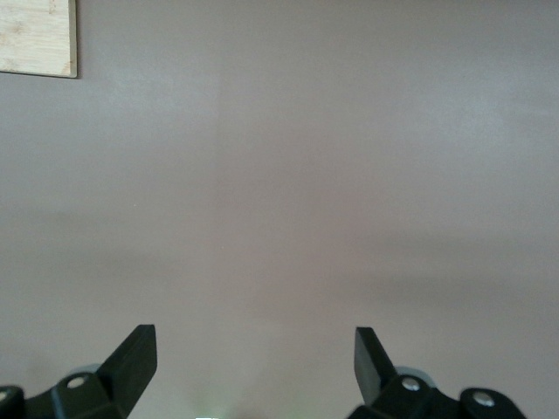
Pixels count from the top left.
What's the range from the camera to the point at (x=425, y=244)? Round it.
around 58 centimetres

Is it more than 65 centimetres from the camera to the point at (x=384, y=35)?
no

Work out which of the point at (x=48, y=311) and the point at (x=224, y=24) is closer to the camera.
the point at (x=224, y=24)

How far away from the viewer does the point at (x=120, y=196) sit? Round it.
around 58 centimetres

Is the point at (x=527, y=233) less than 30 centimetres out from the lens?
no

